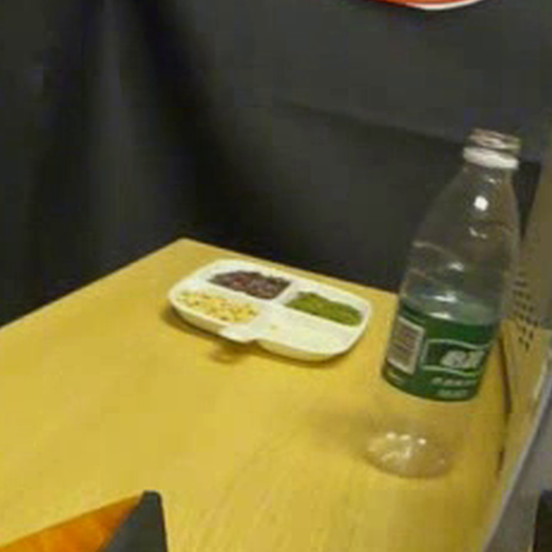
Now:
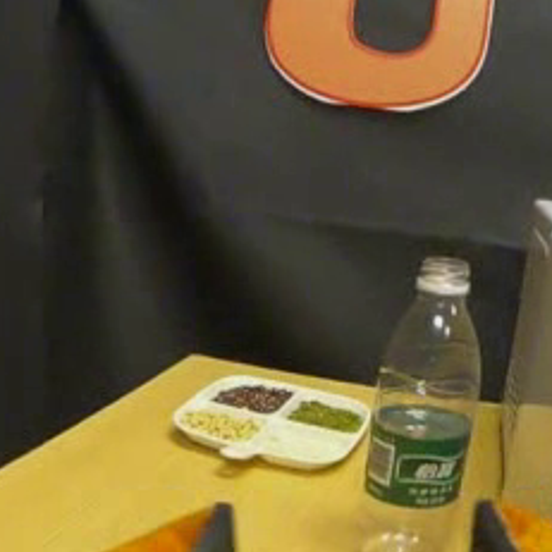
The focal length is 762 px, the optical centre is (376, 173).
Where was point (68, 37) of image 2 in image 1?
out of view
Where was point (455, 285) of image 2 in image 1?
[502, 158]
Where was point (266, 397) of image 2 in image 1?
[263, 284]
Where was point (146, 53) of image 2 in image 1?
out of view
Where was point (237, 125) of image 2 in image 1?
[254, 7]
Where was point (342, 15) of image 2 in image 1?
out of view
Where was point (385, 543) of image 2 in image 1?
[392, 443]
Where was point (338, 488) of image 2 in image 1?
[341, 382]
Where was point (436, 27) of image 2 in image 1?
out of view
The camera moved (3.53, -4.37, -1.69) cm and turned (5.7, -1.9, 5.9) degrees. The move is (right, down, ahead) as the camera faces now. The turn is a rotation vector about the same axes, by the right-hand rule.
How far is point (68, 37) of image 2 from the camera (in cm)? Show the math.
Same point in image 1: out of view, so can't triangulate
Depth by eye ≈ 82.0 cm
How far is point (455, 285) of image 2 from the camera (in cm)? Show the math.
Same point in image 1: (502, 158)
Lens distortion: too large to triangulate
Depth by eye ≈ 40.5 cm
